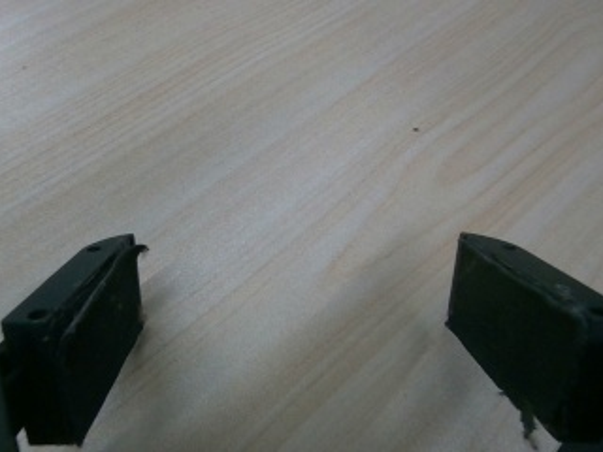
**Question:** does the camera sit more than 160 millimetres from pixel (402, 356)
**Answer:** no

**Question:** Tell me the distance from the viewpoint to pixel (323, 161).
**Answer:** around 132 millimetres

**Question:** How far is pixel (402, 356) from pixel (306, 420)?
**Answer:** around 30 millimetres

